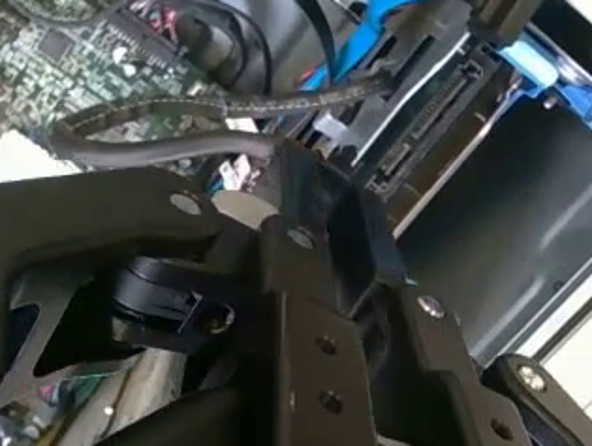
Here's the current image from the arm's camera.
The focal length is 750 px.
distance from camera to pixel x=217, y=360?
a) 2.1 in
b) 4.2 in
b)

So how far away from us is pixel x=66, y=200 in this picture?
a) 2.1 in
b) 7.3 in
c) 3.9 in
c)

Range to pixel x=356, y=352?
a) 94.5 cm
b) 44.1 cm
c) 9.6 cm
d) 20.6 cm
c)

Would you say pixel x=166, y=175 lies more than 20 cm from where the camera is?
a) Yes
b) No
b)

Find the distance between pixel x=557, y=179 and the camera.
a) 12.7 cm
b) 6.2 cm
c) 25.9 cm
c)

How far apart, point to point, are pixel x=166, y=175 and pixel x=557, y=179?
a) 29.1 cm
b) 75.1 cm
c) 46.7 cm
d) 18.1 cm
d)

